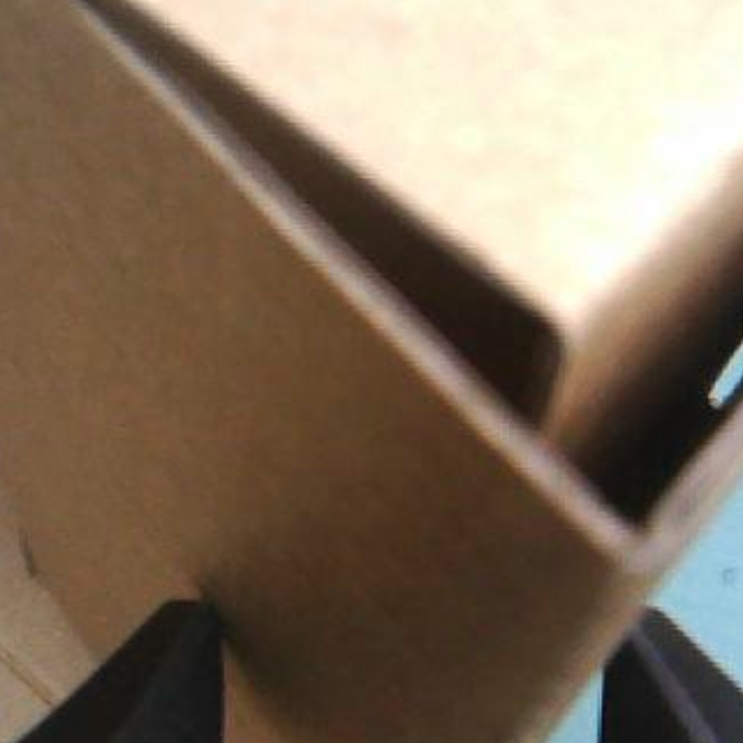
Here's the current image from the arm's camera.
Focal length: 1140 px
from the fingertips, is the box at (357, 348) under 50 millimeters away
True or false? false
